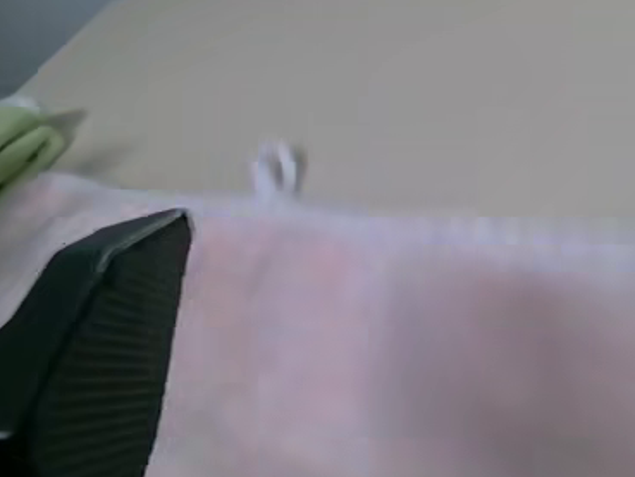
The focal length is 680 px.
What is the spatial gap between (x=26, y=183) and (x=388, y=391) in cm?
36.1

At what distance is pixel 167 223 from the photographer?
93mm

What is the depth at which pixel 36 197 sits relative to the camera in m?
0.436

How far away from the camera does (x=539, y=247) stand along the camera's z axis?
0.191 meters

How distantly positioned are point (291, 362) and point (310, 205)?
7.3cm

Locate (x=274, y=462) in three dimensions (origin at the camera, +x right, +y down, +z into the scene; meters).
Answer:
(-0.012, 0.063, 0.199)

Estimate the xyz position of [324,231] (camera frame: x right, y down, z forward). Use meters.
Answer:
(0.003, -0.003, 0.255)

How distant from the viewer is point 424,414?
0.590 feet

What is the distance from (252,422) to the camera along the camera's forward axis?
214mm

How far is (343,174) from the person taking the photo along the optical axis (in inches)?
10.82

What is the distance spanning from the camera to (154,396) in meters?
0.086

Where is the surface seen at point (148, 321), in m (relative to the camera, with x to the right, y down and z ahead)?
(-0.020, 0.010, 0.084)

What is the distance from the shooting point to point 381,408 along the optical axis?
0.189 meters

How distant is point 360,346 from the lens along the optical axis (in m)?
0.208
